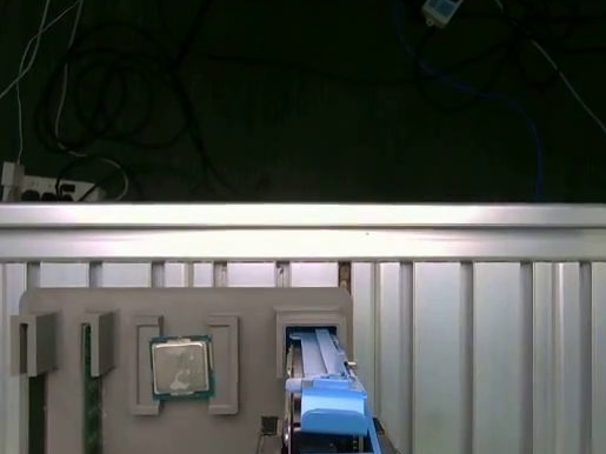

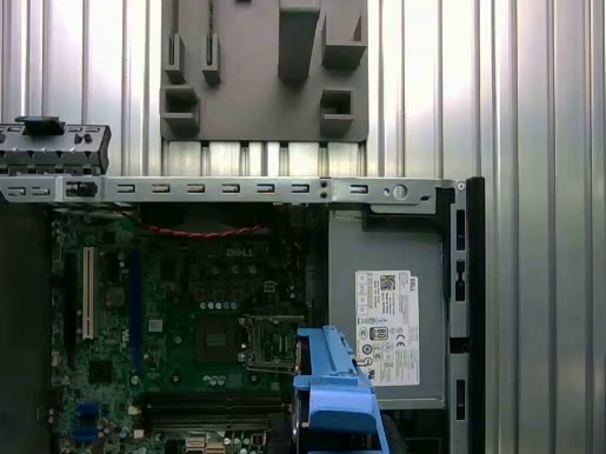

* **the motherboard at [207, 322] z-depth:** 444 millimeters
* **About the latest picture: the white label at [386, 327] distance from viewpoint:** 312 millimeters
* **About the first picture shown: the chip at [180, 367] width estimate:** 36 millimeters
